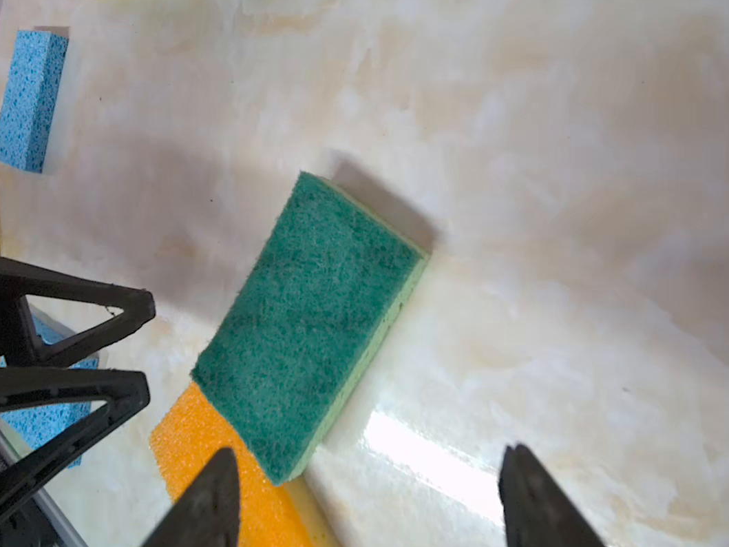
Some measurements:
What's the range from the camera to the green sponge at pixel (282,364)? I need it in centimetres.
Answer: 21.2 centimetres.
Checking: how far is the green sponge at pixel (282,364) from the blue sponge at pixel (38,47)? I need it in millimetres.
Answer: 387 millimetres.
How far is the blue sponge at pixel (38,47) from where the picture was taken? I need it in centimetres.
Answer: 41.7 centimetres.
